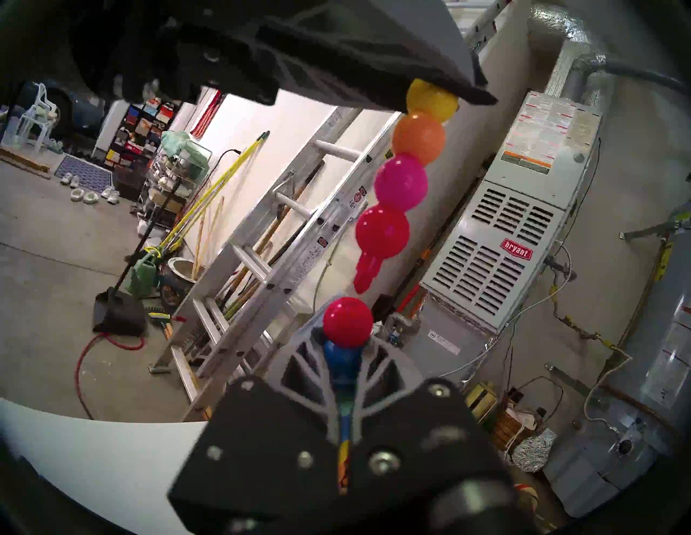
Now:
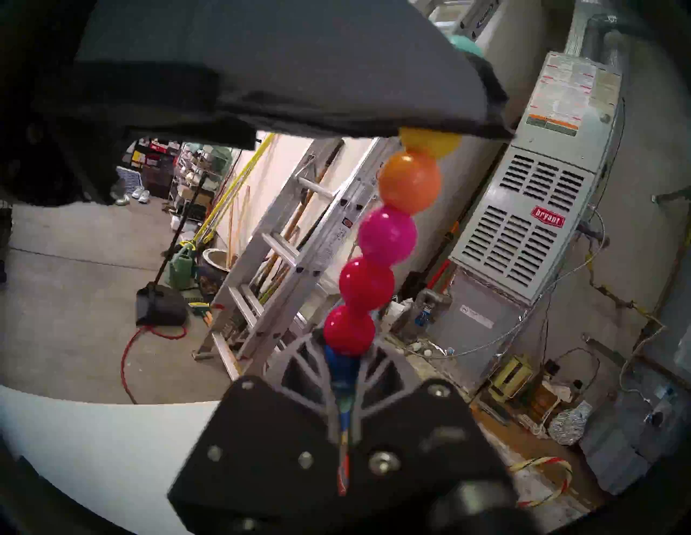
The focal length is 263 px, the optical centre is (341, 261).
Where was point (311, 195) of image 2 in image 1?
[287, 212]
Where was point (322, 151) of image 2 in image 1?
[303, 168]
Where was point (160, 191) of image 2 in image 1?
[130, 193]
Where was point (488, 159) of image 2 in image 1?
[460, 192]
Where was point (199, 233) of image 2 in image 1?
[166, 240]
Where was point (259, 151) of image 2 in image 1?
[237, 163]
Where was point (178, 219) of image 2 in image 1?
[146, 224]
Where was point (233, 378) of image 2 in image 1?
[192, 395]
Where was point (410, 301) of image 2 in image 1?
[380, 324]
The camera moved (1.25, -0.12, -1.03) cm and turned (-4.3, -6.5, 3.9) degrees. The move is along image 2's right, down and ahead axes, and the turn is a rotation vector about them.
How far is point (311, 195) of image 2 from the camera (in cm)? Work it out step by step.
Same point in image 1: (287, 212)
Lens distortion: small
Corrected for the turn = (287, 212) rotated by (4.3, 6.5, -3.9) degrees = (313, 195)
Shift in x = 313 - 311 = 2 px, too small to triangulate
Depth by eye ≈ 160.9 cm
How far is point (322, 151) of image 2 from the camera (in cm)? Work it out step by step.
Same point in image 1: (303, 168)
Lens distortion: small
Corrected for the turn = (303, 168) rotated by (4.3, 6.5, -3.9) degrees = (325, 148)
Shift in x = 325 - 322 = 3 px, too small to triangulate
Depth by eye ≈ 121.2 cm
